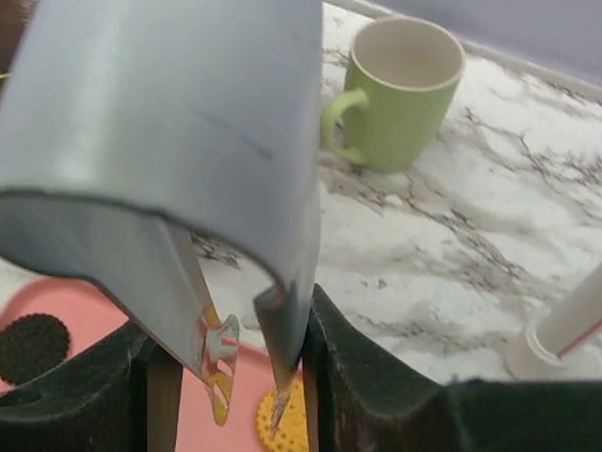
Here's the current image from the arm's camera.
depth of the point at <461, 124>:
49 centimetres.
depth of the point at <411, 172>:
46 centimetres.
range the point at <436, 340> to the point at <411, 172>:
15 centimetres.
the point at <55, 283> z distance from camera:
37 centimetres.
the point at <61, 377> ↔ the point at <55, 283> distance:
32 centimetres.
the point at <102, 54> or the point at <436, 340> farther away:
The point at <436, 340>.
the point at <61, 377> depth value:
8 centimetres.
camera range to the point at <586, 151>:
48 centimetres.
